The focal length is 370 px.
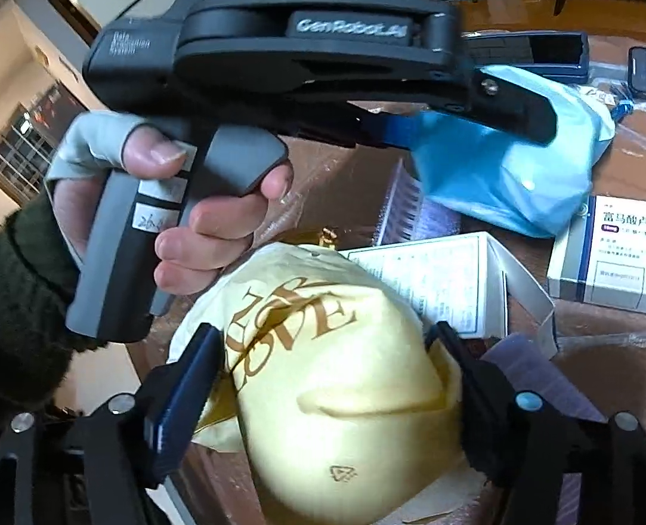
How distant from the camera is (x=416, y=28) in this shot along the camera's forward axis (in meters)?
0.068

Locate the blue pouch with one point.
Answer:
(511, 179)

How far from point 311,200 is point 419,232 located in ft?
0.439

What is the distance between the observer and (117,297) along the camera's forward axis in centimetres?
14.3

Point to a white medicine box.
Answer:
[642,257]

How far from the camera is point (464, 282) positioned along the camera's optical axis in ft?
0.493

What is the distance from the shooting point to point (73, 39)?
2.127m

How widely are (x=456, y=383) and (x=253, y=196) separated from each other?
0.333 feet

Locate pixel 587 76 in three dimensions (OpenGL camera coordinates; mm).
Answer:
(204, 139, -200)

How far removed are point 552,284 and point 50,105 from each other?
4177mm

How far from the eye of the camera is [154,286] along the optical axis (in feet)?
0.492

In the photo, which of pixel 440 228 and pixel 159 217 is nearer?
pixel 159 217

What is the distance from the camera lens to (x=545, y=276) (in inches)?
6.76

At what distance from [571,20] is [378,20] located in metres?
1.071

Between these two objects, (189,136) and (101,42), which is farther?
(189,136)

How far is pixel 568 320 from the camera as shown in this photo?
153 mm

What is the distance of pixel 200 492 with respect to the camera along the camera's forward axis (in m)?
0.207

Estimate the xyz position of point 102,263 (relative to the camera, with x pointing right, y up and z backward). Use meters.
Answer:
(-0.095, -0.002, -0.139)

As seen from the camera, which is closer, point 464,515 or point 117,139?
point 117,139
